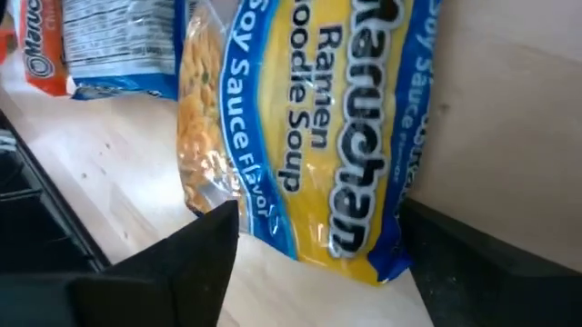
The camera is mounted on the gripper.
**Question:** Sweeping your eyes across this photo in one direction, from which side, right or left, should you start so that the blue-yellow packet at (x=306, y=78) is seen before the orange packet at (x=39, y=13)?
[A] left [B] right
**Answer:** B

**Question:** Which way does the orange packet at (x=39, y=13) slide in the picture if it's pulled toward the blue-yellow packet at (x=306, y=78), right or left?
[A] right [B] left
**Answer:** A

